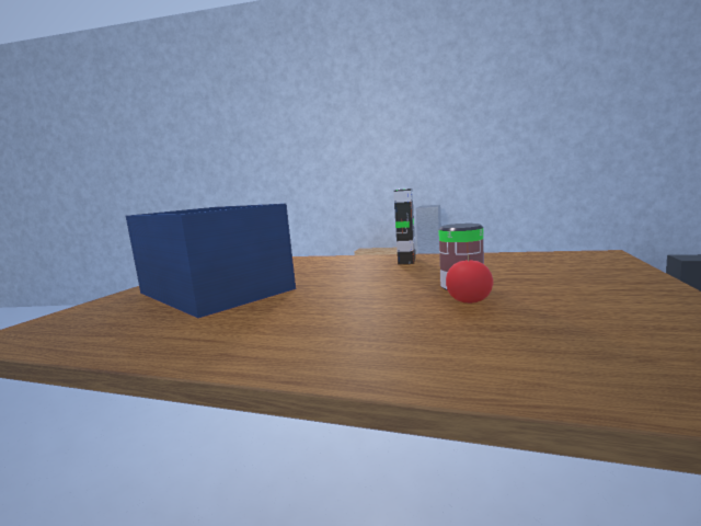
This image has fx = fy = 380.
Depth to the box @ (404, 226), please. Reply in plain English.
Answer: Close to 34.8 inches.
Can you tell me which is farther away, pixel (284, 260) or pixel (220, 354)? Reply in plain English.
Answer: Pixel (284, 260) is the more distant one.
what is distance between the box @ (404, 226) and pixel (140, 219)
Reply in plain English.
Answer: approx 21.7 inches
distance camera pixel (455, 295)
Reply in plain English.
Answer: Approximately 22.6 inches.
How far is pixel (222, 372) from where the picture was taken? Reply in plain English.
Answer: Maybe 16.7 inches.
